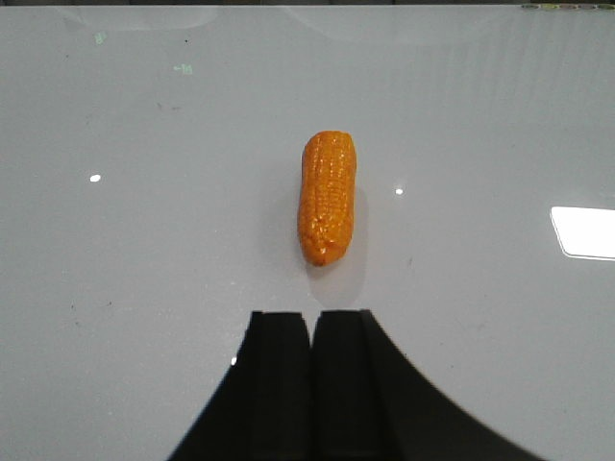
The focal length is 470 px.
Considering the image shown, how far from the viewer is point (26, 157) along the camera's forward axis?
449 millimetres

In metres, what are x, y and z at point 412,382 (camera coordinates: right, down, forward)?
(0.019, 0.028, 0.082)

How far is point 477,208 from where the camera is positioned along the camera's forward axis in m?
0.370

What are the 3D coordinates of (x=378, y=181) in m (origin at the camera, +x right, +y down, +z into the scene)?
(0.063, -0.033, 0.405)

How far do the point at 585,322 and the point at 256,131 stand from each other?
0.327m

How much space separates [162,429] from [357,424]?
0.198m

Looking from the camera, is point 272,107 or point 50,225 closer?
point 50,225

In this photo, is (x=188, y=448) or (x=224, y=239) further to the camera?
(x=224, y=239)

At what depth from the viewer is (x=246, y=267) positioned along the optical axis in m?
0.329

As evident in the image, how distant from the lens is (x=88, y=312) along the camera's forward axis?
0.992 feet

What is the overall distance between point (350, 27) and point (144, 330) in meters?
0.580

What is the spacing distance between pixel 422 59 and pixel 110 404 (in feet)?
1.749

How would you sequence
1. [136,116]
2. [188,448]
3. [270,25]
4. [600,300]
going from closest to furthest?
[188,448] < [600,300] < [136,116] < [270,25]

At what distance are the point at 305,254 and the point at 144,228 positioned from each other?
0.445 ft

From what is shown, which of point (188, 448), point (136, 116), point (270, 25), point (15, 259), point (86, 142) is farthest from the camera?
point (270, 25)

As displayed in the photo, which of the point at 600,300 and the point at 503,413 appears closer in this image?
the point at 503,413

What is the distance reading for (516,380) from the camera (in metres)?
0.257

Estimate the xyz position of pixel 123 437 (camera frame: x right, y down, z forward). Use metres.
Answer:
(-0.091, 0.110, 0.240)

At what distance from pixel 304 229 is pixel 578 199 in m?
0.226

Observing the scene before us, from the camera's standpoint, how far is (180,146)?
0.459 meters

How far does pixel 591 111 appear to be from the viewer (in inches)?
19.14

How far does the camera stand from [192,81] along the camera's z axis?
57.9cm

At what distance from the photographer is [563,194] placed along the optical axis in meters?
0.381
